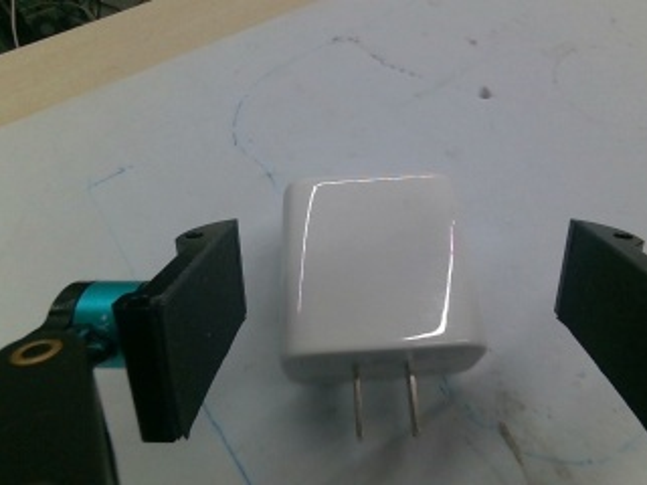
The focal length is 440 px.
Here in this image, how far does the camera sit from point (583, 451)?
104mm

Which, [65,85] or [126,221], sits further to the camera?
[65,85]

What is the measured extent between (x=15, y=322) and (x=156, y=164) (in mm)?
64

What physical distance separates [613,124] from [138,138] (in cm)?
18.0

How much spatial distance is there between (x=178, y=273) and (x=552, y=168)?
0.435ft

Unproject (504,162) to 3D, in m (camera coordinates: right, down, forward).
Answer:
(0.065, -0.029, 0.152)

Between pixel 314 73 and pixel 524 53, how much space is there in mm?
91

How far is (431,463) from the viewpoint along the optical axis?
0.106 metres

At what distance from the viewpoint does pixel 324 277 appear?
0.341ft

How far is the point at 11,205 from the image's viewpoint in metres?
0.155

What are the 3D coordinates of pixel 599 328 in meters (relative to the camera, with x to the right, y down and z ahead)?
(0.055, 0.017, 0.082)

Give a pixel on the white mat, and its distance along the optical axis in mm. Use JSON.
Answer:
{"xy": [563, 112], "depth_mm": 164}

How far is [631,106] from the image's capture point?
6.43 inches

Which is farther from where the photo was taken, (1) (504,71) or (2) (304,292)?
(1) (504,71)

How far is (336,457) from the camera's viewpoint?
108 mm

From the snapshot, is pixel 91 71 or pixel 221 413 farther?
pixel 91 71

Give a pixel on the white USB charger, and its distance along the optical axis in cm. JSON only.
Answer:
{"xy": [379, 273], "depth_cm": 10.3}

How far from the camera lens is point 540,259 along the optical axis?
0.132 metres

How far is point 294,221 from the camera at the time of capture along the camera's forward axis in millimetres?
113
